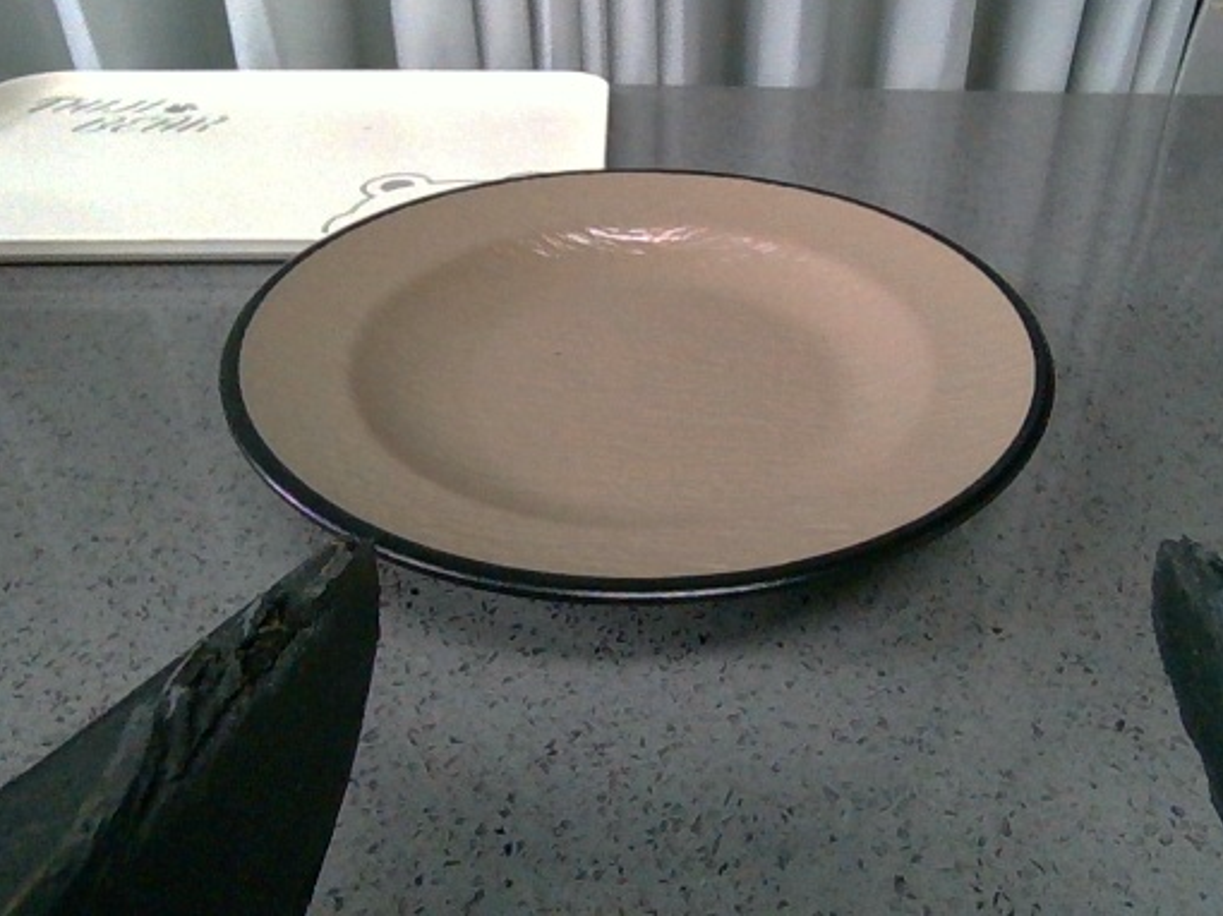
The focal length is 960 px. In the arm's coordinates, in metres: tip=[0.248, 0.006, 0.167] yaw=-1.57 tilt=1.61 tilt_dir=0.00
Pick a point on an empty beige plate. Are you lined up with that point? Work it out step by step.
Empty beige plate: at (641, 365)
Going straight down, the gripper lands: below the picture
Gap right in the picture ≈ -0.019 m
Gap up in the picture ≈ 0.198 m
Picture right, in the arm's axes = (cos(yaw), sin(yaw)) = (cos(-1.57), sin(-1.57)) = (0.001, -1.000)
Picture up, in the arm's axes = (-sin(yaw), cos(yaw)) = (1.000, 0.001)
Move = gap right · picture right + gap up · picture up = -0.019 · (0.001, -1.000) + 0.198 · (1.000, 0.001) = (0.198, 0.019) m
Target = tip + move = (0.248, 0.006) + (0.198, 0.019) = (0.446, 0.025) m
Distance to move = √(0.198² + 0.019²) = 0.199 m
Lined up (within 0.02 m)? 0.199 ≥ 0.02, so no
